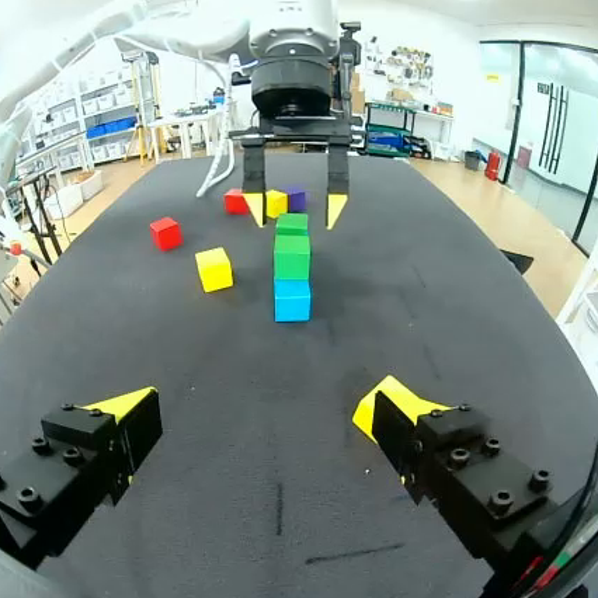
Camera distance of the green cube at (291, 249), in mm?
247 millimeters
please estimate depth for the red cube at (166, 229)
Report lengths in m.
0.349 meters
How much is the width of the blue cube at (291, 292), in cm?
3.0 centimeters
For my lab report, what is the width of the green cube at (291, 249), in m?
0.029 meters
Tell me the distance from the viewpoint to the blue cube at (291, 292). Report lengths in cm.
25.0 centimeters
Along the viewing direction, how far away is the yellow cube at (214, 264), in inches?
11.1 inches
